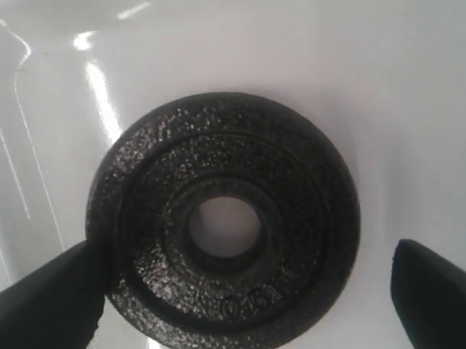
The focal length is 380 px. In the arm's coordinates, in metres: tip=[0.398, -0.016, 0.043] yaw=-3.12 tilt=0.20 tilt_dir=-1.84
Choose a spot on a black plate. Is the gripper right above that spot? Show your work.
Black plate: pixel (223, 225)
Spot straight below the gripper: (243, 234)
Offset right in the image ≈ -0.008 m
Offset up in the image ≈ 0.003 m
Image right, in the arm's axes = (cos(yaw), sin(yaw)) = (cos(-3.12), sin(-3.12)) = (-1.000, -0.022)
Image up, in the arm's axes = (-sin(yaw), cos(yaw)) = (0.022, -1.000)
Move = offset right × image right + offset up × image up = -0.008 × (-1.000, -0.022) + 0.003 × (0.022, -1.000) = (0.008, -0.003) m
Goal = tip + move = (0.398, -0.016) + (0.008, -0.003) = (0.406, -0.019) m
Length of the move = √(0.008² + (-0.003)²) = 0.009 m
Lined up (within 0.02 m)? 0.009 < 0.02, so yes
